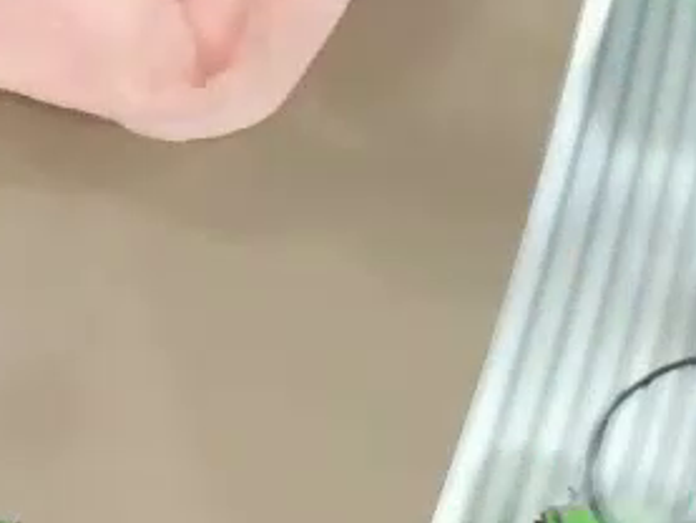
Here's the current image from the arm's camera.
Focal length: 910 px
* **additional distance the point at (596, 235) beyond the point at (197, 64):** 18.3 cm
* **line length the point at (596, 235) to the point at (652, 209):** 6.3 cm
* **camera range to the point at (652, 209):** 80.8 cm
